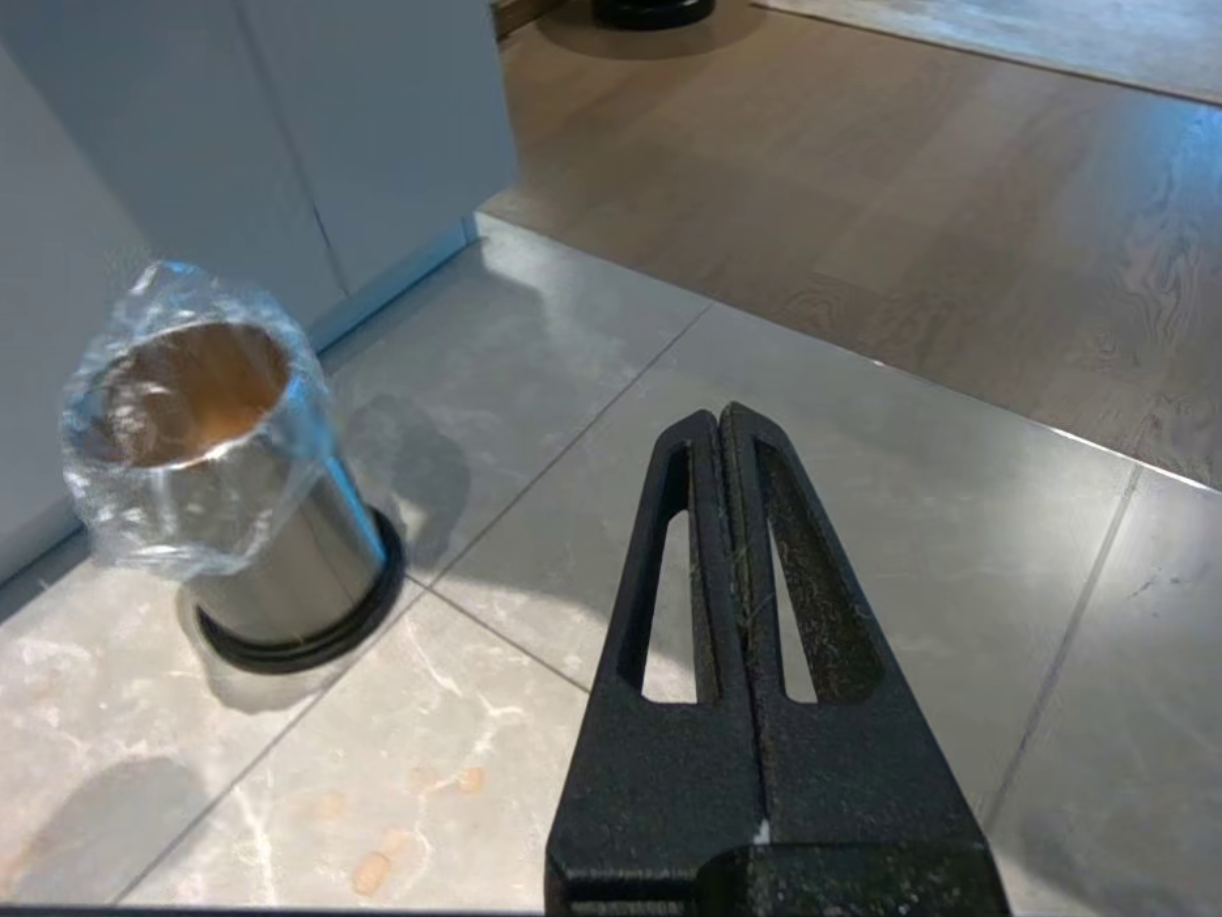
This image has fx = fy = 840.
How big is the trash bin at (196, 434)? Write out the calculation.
Real size ≈ 36.9 cm
Edges: (140, 276), (270, 644)
Apparent size = √((270 - 140)² + (644 - 276)²) = 390 px
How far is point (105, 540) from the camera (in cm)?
65.4
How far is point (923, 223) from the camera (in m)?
1.334
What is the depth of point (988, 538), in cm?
92.7
